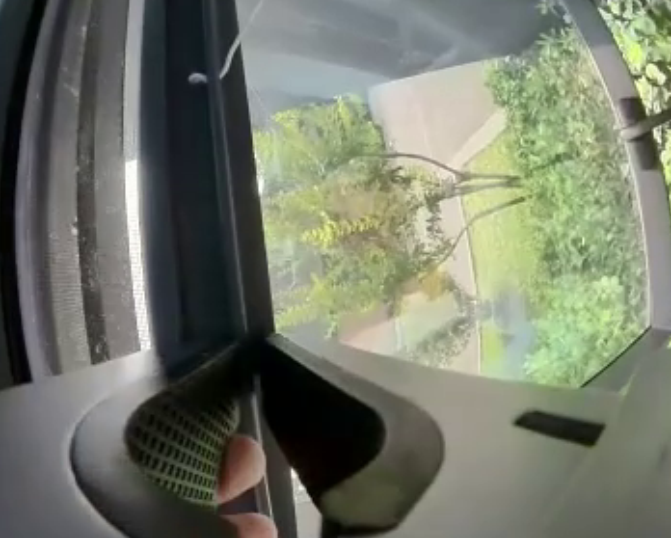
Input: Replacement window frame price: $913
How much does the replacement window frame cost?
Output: The replacement window frame costs $913.
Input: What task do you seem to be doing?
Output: Handling a sliding window or screen
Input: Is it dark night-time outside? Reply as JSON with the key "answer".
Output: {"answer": "no"}
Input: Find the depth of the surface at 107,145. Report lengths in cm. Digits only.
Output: 17.7
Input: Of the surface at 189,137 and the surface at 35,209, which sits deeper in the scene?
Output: surface at 35,209
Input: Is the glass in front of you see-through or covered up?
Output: See-through
